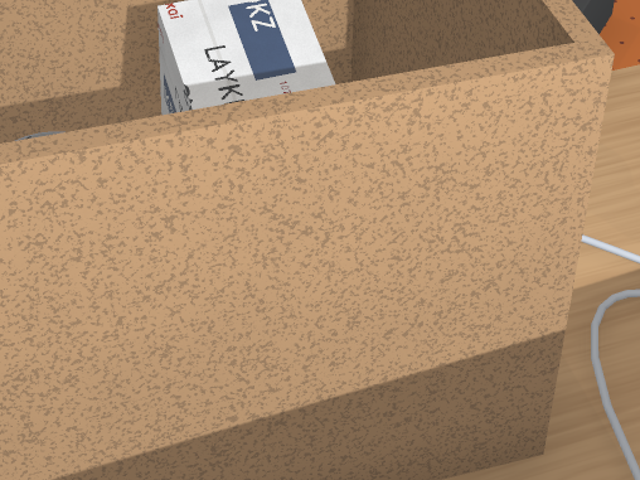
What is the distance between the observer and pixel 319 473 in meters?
0.614

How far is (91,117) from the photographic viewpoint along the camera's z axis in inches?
30.20

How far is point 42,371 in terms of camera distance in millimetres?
524

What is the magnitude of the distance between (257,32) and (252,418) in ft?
0.637

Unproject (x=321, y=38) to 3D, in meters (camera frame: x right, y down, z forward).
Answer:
(0.001, -0.109, 0.778)

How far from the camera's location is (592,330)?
70.8cm

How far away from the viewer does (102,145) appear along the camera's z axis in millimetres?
466

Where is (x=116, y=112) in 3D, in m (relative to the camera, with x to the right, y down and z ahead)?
(-0.108, -0.068, 0.770)

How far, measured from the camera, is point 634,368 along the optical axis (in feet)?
2.279

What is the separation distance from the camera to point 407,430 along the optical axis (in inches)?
24.12

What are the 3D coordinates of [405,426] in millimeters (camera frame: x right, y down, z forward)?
(36, 79, 610)

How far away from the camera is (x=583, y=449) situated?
2.158 feet

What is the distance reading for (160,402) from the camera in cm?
55.4
